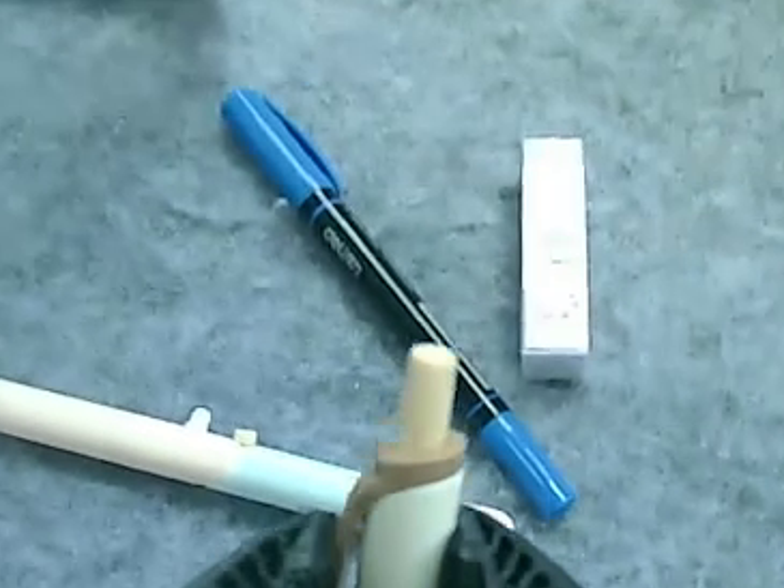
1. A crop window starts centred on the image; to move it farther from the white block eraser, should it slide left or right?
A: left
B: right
A: left
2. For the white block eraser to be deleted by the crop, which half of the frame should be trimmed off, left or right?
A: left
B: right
B: right
